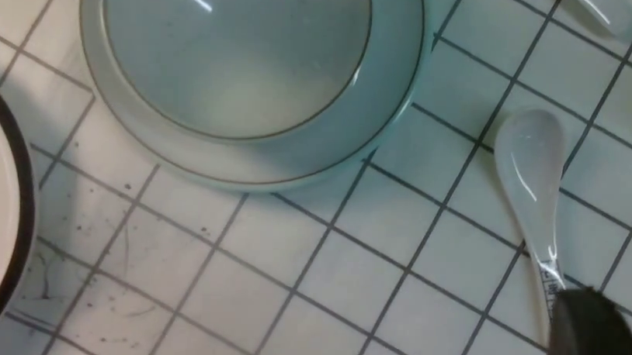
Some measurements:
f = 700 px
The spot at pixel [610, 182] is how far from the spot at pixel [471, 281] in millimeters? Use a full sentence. The estimated distance from the spot at pixel [610, 182] to the spot at pixel [471, 281] is 92 millimeters.
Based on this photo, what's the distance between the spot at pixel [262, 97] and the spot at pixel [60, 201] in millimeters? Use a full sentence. Between the spot at pixel [262, 97] and the spot at pixel [60, 201], the distance is 121 millimeters.
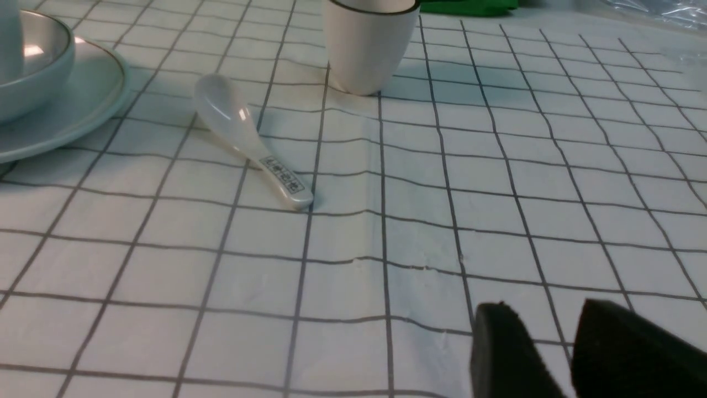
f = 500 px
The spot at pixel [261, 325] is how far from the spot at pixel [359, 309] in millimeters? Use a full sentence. The estimated distance from the spot at pixel [261, 325] to the spot at pixel [359, 309] is 51 millimeters.
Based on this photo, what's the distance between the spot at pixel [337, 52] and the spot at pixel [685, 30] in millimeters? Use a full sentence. Between the spot at pixel [337, 52] and the spot at pixel [685, 30], the distance is 499 millimeters.
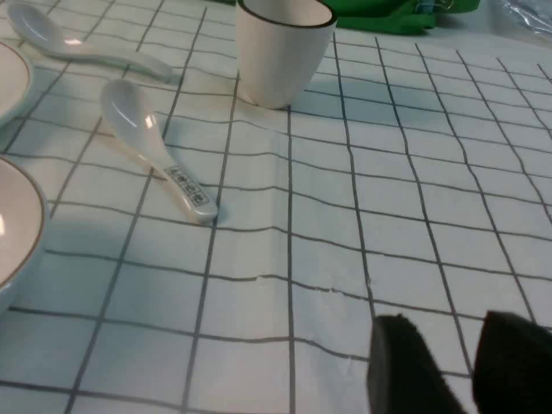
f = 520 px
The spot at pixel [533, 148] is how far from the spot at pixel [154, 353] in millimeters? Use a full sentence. The estimated distance from the spot at pixel [533, 148] to the spot at pixel [154, 353] is 371 millimeters.
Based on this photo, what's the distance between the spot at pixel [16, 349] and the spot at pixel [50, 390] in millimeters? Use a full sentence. Between the spot at pixel [16, 349] and the spot at pixel [50, 390], the distance is 27 millimeters.
